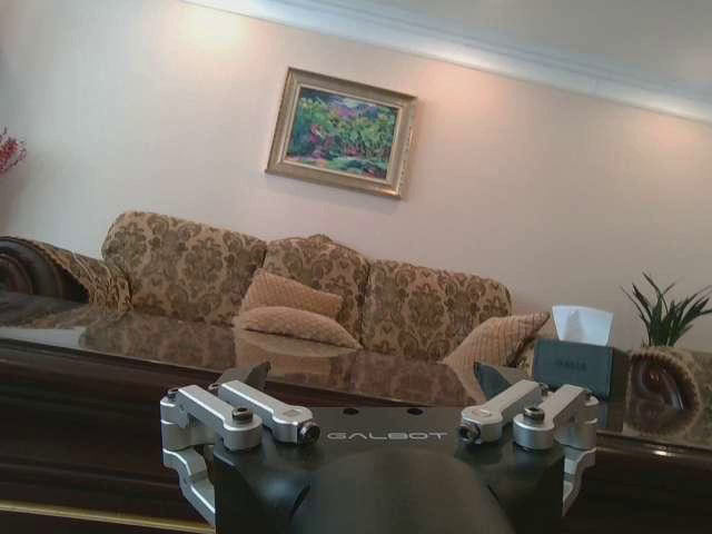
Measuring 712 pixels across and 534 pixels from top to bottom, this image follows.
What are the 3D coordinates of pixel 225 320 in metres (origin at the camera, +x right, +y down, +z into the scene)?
(-0.573, 0.231, 1.969)

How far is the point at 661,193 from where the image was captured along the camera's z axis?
2.760 meters

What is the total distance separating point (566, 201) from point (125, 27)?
280.4cm

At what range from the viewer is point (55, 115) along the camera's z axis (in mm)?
2360

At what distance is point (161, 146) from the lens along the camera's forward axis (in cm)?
241.0

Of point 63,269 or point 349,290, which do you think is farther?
point 349,290

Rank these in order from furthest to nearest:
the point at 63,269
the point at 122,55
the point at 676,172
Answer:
the point at 676,172, the point at 122,55, the point at 63,269

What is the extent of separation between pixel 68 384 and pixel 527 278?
2.612m

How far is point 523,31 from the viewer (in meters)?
2.620

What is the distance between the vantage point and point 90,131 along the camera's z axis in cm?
237.2

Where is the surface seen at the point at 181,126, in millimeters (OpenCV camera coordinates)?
(-957, -809, 2439)

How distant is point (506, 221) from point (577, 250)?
478mm

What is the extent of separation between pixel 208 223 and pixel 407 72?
1496 mm

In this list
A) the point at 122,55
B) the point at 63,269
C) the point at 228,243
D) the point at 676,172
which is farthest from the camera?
the point at 676,172

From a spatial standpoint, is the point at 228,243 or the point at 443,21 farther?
the point at 443,21

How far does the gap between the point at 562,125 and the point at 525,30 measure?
61.3cm

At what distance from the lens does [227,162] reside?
2444mm

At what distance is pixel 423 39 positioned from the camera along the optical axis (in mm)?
2678

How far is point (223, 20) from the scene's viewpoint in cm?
255.8

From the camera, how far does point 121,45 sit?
246.0 centimetres

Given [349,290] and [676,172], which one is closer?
[349,290]

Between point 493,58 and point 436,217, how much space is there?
3.651ft

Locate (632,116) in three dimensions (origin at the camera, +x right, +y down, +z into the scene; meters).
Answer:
(1.823, -1.001, 2.812)
